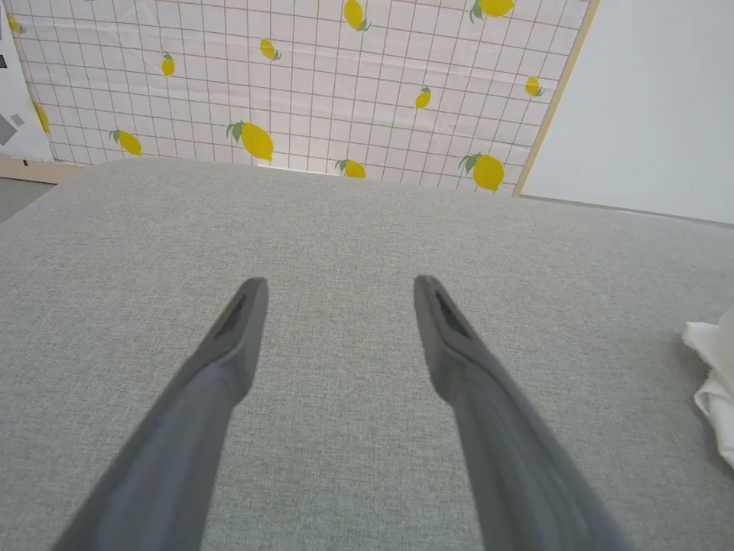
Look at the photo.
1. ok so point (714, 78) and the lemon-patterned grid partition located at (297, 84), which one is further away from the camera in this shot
point (714, 78)
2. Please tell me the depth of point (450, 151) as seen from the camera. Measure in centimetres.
93.4 centimetres
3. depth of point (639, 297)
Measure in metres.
0.327 metres
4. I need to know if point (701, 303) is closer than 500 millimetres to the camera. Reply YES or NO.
YES
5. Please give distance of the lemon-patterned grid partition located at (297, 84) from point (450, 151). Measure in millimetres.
402 millimetres
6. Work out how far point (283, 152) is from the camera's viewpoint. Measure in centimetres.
93.1 centimetres
